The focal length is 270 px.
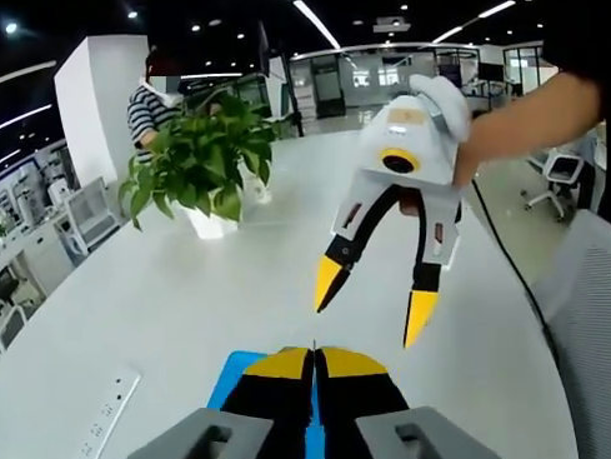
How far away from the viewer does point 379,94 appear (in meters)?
5.318

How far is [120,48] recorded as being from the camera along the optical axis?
204.4 cm

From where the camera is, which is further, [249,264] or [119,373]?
[249,264]

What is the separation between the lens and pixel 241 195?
1.817 feet

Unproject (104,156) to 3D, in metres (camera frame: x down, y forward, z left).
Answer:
(-0.811, 2.262, 2.278)

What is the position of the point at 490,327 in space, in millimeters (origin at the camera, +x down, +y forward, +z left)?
(131, 272, -246)

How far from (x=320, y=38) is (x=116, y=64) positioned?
411.6 cm

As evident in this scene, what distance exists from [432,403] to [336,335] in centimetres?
15.7

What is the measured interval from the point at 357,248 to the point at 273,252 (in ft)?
1.113

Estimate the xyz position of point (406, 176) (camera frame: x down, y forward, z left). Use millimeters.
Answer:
(-40, 189, -77)

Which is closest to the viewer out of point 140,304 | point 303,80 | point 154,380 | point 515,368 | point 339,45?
point 515,368

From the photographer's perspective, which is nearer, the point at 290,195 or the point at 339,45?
the point at 290,195

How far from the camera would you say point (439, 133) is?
0.515ft

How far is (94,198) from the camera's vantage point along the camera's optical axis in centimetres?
179.4

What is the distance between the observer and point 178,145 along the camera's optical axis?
0.490 meters

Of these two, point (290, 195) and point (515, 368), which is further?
point (290, 195)

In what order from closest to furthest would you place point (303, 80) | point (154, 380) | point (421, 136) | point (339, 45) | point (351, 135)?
1. point (421, 136)
2. point (154, 380)
3. point (351, 135)
4. point (339, 45)
5. point (303, 80)

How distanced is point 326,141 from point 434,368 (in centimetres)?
131.9

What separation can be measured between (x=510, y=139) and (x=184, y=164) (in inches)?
20.49

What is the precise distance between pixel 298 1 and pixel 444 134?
4604 millimetres

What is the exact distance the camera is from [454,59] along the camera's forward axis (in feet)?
14.209

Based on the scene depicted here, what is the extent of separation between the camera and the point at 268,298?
0.421 m

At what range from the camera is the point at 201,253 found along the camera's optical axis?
590mm
